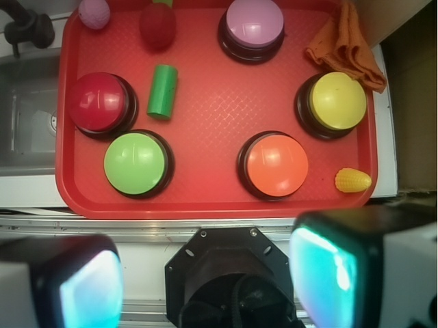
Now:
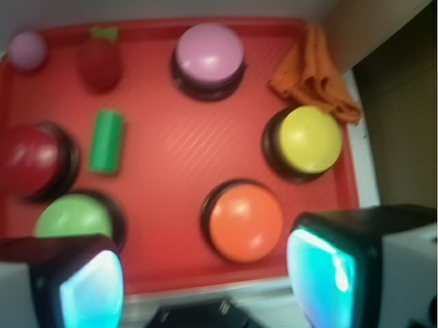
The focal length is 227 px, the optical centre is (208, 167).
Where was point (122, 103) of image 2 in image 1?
[175, 61]
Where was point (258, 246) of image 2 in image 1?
[285, 187]
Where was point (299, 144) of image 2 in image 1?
[328, 105]
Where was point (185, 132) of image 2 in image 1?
[227, 89]
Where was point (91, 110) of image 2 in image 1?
[148, 66]
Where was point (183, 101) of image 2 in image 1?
[227, 62]
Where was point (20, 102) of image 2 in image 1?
[87, 56]
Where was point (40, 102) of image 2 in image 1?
[104, 57]
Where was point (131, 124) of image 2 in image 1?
[182, 79]
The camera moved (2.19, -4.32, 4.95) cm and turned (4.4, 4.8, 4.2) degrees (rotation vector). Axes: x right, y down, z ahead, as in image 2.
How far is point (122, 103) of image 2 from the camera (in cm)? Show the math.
In image 1: (175, 61)
Lens distortion: small
With the camera's turn undone = (175, 61) rotated by (-4.4, -4.8, -4.2) degrees = (150, 83)
Disparity in x = 150 - 122 = 28 px
Pixels from centre = 150 - 208 = -58 px
Depth = (focal length * move right - pixels from centre * move ahead) / disparity = (227 * 2.19 - (-58) * 4.95) / 28 = (497.13 - (-287.1)) / 28 = 784.23 / 28 = 28.0 cm
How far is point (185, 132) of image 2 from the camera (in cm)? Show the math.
In image 1: (227, 89)
Lens distortion: small
With the camera's turn undone = (227, 89) rotated by (-4.4, -4.8, -4.2) degrees = (203, 108)
Disparity in y = 108 - 132 = -24 px
Pixels from centre = 108 - 167 = -59 px
Depth = (focal length * move down - pixels from centre * move ahead) / disparity = (227 * (-4.32) - (-59) * 4.95) / (-24) = (-980.64 - (-292.05)) / (-24) = -688.59 / (-24) = 28.7 cm
